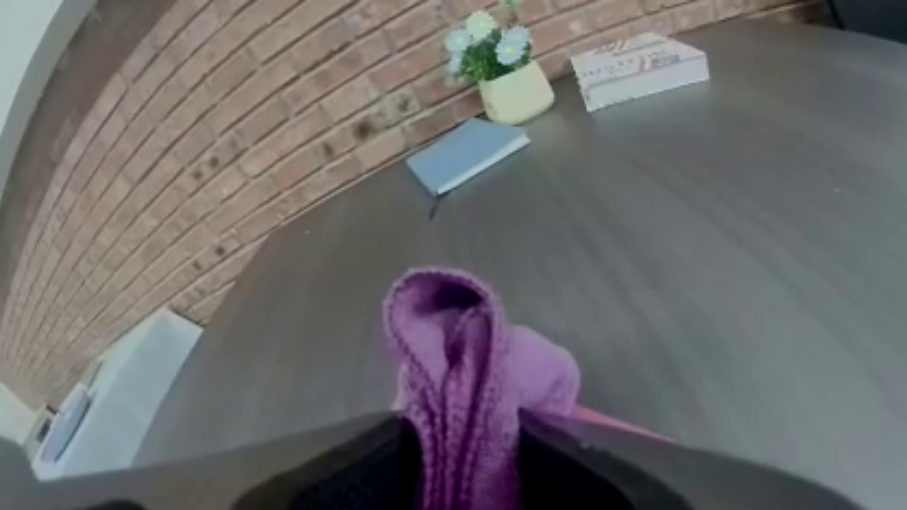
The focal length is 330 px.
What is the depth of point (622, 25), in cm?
54.0
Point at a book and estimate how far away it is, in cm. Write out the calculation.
Location: (478, 144)
Edges: (419, 179), (507, 127)
Apparent span = sqrt((507 - 419)^2 + (179 - 127)^2) = 102 px
Physical span: about 15.3 cm
Depth = focal length * physical span / apparent span = 330 * 15.3 / 102 = 49.5 cm
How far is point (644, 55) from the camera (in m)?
0.41
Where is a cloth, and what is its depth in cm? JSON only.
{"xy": [463, 393], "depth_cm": 8.6}
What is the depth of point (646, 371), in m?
0.14
